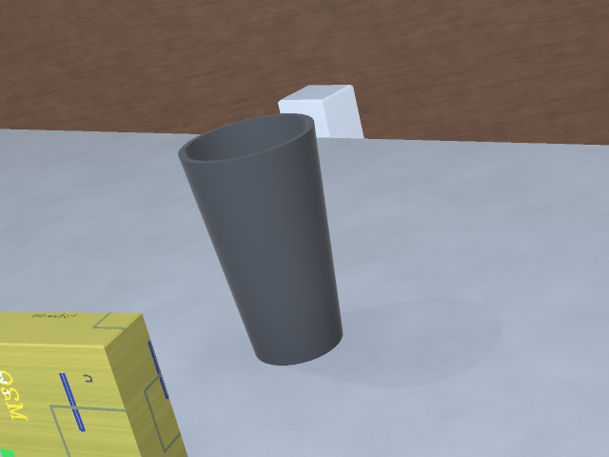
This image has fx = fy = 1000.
<question>Please report the distance between the lens and the cup @ <270, 231>. Answer in a sentence.</question>
<answer>It's about 1.5 ft away.</answer>
<question>Please report the distance between the lens and the surface at <266, 261>. Answer in a sentence.</question>
<answer>It's about 1.5 ft away.</answer>
<question>Please report the distance between the lens and the surface at <285, 107>. Answer in a sentence.</question>
<answer>It's about 6.0 ft away.</answer>
<question>Please report the distance between the lens and the surface at <434, 16>. Answer in a sentence.</question>
<answer>It's about 10.3 ft away.</answer>
<question>Please report the distance between the lens and the surface at <363, 259>. Answer in a sentence.</question>
<answer>It's about 1.9 ft away.</answer>
<question>Please report the distance between the lens and the surface at <179, 450>. Answer in a sentence.</question>
<answer>It's about 1.3 ft away.</answer>
